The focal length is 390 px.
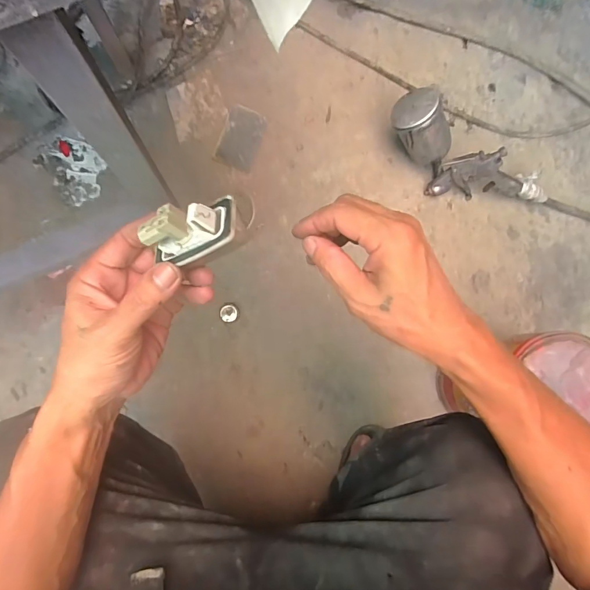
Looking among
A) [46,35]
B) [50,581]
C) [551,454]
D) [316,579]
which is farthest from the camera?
[316,579]

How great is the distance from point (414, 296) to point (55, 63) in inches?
9.03

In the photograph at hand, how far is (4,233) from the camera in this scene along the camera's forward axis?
69.7 cm

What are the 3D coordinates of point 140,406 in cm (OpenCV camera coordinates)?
(-27.1, 19.4, 68.3)

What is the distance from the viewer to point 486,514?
0.896ft

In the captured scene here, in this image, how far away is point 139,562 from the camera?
1.102 feet

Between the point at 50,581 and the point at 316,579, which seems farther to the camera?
the point at 316,579

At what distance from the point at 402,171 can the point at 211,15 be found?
47.0cm

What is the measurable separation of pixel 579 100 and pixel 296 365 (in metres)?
0.75

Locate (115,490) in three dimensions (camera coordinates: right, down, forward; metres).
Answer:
(-0.159, 0.173, 0.345)

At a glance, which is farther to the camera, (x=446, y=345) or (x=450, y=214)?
(x=450, y=214)

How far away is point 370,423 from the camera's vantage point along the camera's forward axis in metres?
0.66

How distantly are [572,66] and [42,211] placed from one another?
3.445 ft

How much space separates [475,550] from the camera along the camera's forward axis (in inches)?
10.90

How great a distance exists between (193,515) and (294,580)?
10.8cm

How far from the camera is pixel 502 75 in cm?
75.3

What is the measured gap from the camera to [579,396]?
19.49 inches

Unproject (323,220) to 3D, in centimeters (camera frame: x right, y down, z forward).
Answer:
(2.0, -5.2, 27.3)

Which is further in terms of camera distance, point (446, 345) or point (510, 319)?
point (510, 319)

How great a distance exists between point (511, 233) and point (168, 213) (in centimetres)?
70.8

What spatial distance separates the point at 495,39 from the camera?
76.3 centimetres

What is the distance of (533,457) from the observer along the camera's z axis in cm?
25.5

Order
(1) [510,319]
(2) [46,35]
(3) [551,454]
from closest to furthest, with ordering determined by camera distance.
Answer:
(2) [46,35] → (3) [551,454] → (1) [510,319]
